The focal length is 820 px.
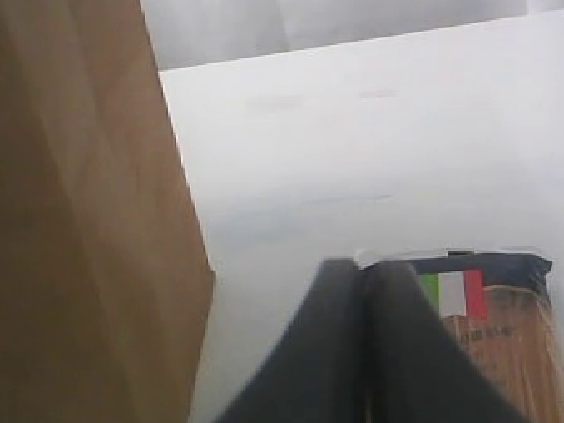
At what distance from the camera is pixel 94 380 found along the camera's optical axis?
0.305 meters

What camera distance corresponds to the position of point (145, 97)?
359 mm

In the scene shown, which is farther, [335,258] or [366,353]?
[335,258]

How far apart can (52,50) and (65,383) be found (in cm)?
11.7

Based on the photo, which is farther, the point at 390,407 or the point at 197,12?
the point at 197,12

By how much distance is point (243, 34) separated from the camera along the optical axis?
2.739 ft

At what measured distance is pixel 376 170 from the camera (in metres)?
0.530

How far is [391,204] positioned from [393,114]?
12.4 cm

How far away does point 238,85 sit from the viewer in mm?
694

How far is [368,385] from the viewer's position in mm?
98

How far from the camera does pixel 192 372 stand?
0.395 metres

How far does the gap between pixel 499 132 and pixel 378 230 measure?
0.433 ft

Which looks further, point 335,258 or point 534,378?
point 335,258

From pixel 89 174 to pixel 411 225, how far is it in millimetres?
232

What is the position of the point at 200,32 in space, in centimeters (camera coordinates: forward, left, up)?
(84.2, 8.5, 18.4)

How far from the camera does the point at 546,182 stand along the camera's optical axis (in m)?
0.481

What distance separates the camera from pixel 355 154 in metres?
0.552

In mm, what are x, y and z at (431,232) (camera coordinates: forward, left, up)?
(460, -84, -12)

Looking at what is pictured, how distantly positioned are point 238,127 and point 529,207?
24.5cm

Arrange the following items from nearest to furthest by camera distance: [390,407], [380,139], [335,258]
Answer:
1. [390,407]
2. [335,258]
3. [380,139]

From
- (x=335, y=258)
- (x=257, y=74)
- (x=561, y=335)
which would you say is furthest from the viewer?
(x=257, y=74)

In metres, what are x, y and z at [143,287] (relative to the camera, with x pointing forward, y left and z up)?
(0.334, 0.053, -0.029)

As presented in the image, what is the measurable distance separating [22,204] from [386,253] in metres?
0.234
